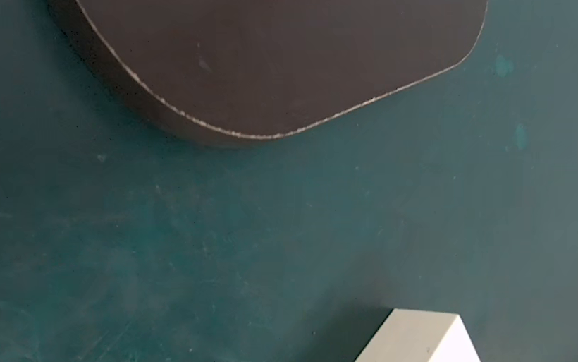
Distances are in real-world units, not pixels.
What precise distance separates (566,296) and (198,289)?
27.8 cm

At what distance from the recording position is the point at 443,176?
25.1 centimetres

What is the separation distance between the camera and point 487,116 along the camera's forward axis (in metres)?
0.282

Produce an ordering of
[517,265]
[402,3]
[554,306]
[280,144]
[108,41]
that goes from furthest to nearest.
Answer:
[554,306]
[517,265]
[402,3]
[280,144]
[108,41]

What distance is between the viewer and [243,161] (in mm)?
180

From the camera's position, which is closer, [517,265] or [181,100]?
[181,100]

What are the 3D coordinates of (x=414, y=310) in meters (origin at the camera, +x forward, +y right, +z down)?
(0.205, 0.056, 0.055)

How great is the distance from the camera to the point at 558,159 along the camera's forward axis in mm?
329

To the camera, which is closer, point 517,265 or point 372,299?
point 372,299

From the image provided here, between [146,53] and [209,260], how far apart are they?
0.212ft

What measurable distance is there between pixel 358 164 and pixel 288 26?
6.6 centimetres

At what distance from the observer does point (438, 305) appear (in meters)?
0.236

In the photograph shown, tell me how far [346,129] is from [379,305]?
0.247ft

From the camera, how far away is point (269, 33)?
0.170 meters

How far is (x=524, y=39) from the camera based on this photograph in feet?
1.036

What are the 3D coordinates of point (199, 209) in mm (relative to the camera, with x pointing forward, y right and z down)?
(167, -31, 10)

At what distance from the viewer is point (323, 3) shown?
0.186 m

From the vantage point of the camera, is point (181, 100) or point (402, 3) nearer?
point (181, 100)

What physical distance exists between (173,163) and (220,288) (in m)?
0.043

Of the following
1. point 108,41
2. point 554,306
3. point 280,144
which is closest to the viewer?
point 108,41

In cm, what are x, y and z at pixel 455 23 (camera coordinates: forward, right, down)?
(23.5, 7.9, -6.7)

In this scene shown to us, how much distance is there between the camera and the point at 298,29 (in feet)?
0.582

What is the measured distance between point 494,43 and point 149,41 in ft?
0.734
